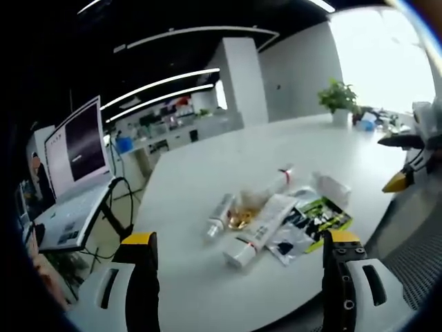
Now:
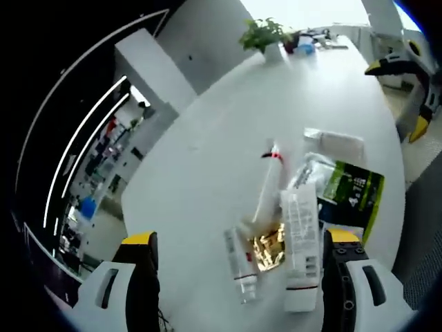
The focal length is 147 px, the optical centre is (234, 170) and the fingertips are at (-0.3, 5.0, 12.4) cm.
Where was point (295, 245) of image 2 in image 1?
[260, 217]
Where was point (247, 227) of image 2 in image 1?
[241, 199]
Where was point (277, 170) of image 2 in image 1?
[281, 183]
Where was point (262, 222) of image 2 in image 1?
[252, 201]
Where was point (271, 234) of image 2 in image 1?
[251, 212]
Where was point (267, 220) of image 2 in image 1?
[256, 203]
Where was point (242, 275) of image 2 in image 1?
[215, 217]
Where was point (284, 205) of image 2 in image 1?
[271, 198]
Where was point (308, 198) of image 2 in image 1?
[288, 202]
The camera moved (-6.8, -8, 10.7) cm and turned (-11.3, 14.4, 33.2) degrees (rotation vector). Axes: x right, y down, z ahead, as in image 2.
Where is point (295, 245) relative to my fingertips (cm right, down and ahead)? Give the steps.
In image 1: (260, 217)
Lens distortion: too large to triangulate
Estimated depth ≈ 15.7 cm
Right of the camera ≈ 7.7 cm
Down from the camera ≈ 9.4 cm
Offset = (right, down, depth) - fingertips = (7.7, 9.4, 15.7) - (-0.3, 5.0, 12.4) = (8.0, 4.4, 3.3) cm
Between the fingers? no
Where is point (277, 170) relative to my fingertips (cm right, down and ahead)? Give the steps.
In image 1: (281, 183)
Lens distortion: small
Without the rotation = (281, 183) rotated by (11.3, -14.4, -33.2) degrees = (236, 139)
Shift in x = 236 - 277 = -41 px
Pixels from centre = 236 - 234 = 2 px
Depth = (focal length · move right - pixels from centre · move ahead) / shift = (147 · (-6.8) - 2 · 10.7) / (-41) = (-999.6 - 21.4) / (-41) = -1021 / (-41) = 24.9 cm
Right of the camera = (x - centre x) · depth / focal length = (277 - 234) · 24.9 / 147 = 7.3 cm
Down from the camera = (y - centre y) · depth / focal length = (170 - 170) · 24.9 / 147 = 0.0 cm
Offset = (right, down, depth) - fingertips = (7.3, 0.0, 24.9) - (-0.3, 5.0, 12.4) = (7.6, -5.0, 12.5) cm
Between the fingers? no
